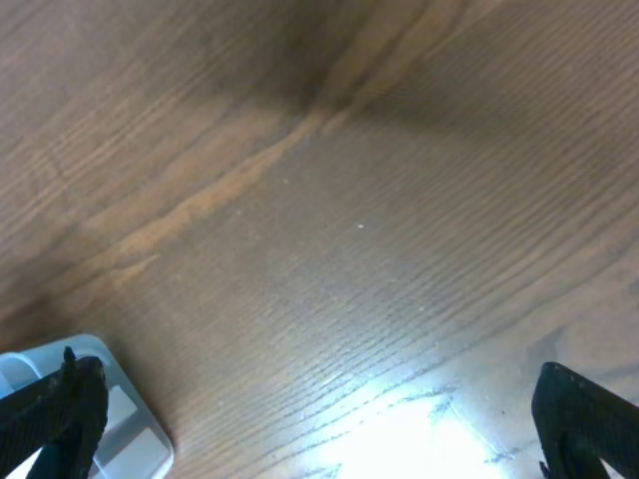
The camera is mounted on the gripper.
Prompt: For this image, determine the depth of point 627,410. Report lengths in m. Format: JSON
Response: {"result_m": 0.070}

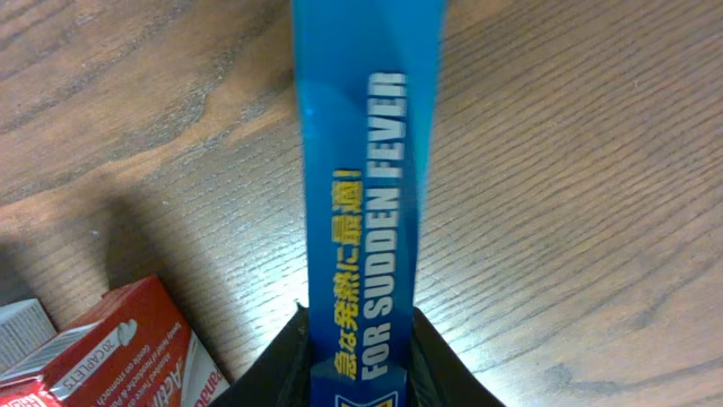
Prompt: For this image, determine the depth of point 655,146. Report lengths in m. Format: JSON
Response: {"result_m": 0.172}

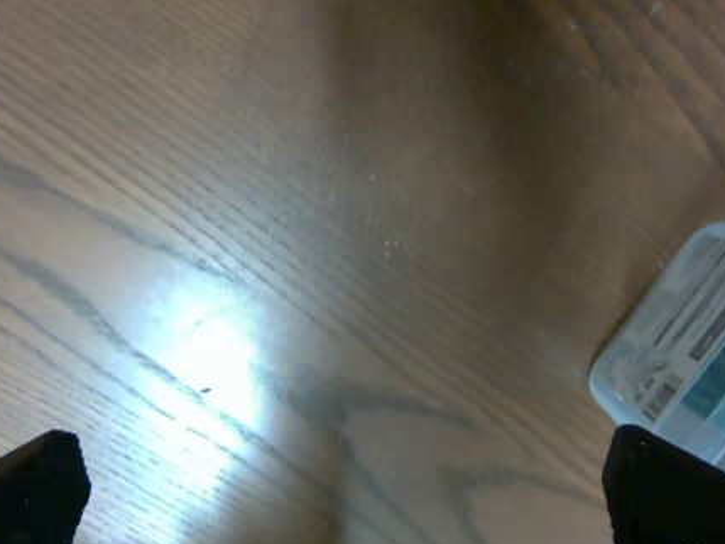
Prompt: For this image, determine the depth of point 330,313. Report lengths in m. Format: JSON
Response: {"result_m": 0.284}

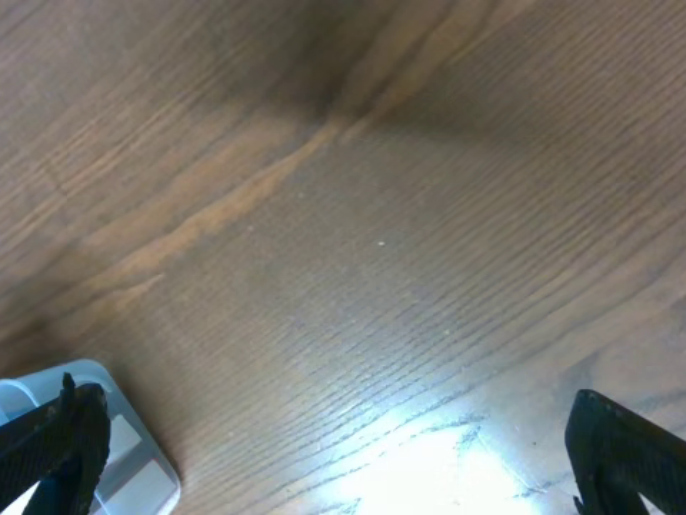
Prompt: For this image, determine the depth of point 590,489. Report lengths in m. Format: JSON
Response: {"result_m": 0.087}

